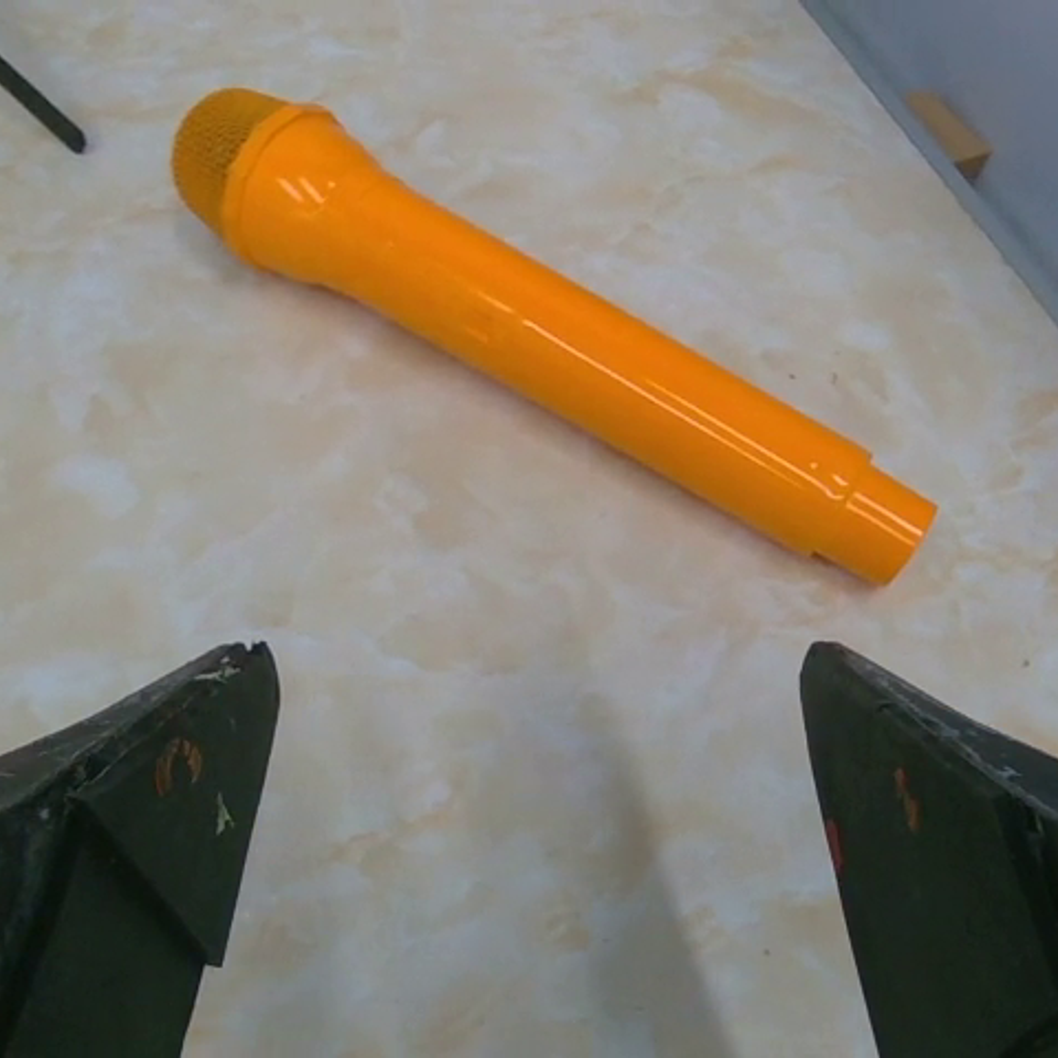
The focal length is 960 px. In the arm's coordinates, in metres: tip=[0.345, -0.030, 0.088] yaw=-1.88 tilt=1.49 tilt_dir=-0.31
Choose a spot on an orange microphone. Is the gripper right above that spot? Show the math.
Orange microphone: pixel (549, 331)
Where the gripper would land: (521, 827)
Error right in the picture: about 0.003 m
Error up in the picture: about 0.118 m
Picture right, in the arm's axes = (cos(yaw), sin(yaw)) = (cos(-1.88), sin(-1.88)) = (-0.304, -0.953)
Picture up, in the arm's axes = (-sin(yaw), cos(yaw)) = (0.953, -0.304)
Move = error right * picture right + error up * picture up = 0.003 * (-0.304, -0.953) + 0.118 * (0.953, -0.304) = (0.112, -0.039) m
Target = tip + move = (0.345, -0.030) + (0.112, -0.039) = (0.457, -0.069) m
Length of the move = sqrt(0.112^2 + (-0.039)^2) = 0.119 m
Lined up (within 0.02 m)? 0.119 >= 0.02, so no
